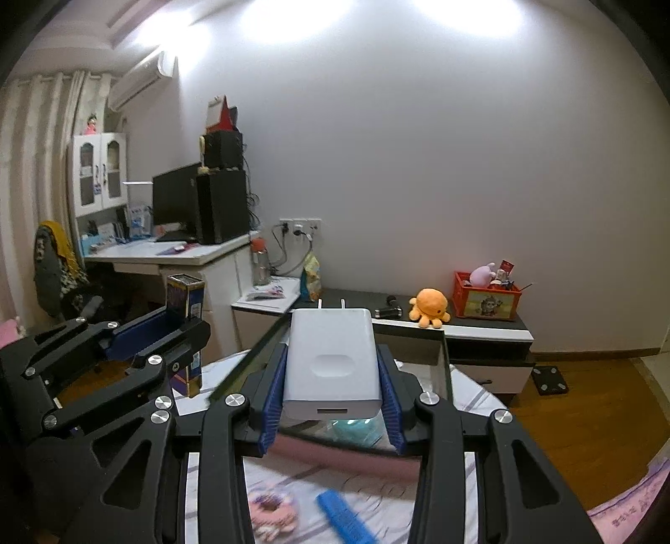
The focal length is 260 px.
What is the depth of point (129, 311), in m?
1.472
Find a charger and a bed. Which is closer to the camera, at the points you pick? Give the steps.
Charger: pixel (332, 359), depth ≈ 10.5 cm
Bed: pixel (292, 481), depth ≈ 21.3 cm
Depths: 10.5 < 21.3
Answer: charger
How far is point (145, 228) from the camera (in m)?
1.649
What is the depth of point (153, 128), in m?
1.390
